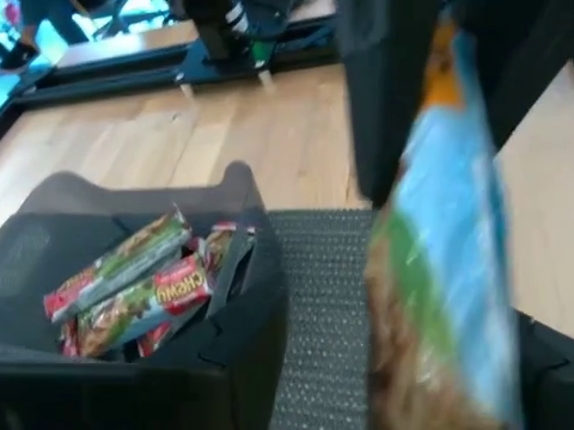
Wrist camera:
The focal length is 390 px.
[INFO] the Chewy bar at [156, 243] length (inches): 4.5
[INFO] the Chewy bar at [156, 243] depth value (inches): 11.3
